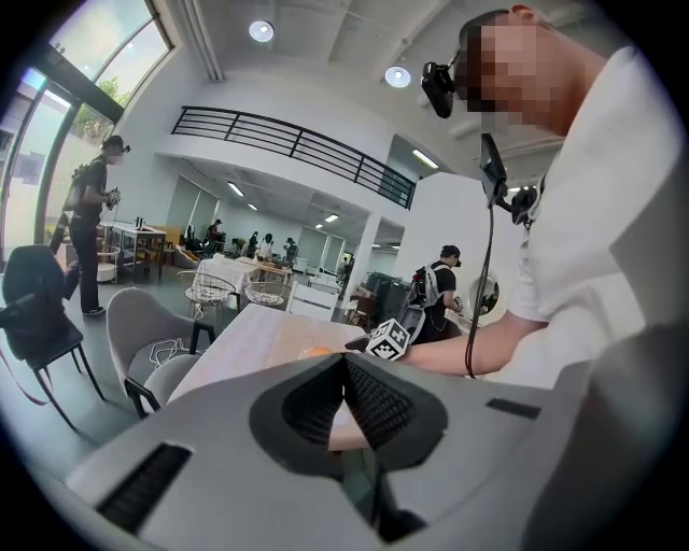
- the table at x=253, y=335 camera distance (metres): 0.58
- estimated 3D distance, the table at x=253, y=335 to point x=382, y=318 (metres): 2.37
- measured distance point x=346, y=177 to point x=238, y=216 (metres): 4.74
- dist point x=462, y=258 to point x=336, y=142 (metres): 3.45
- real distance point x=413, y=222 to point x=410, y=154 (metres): 3.14
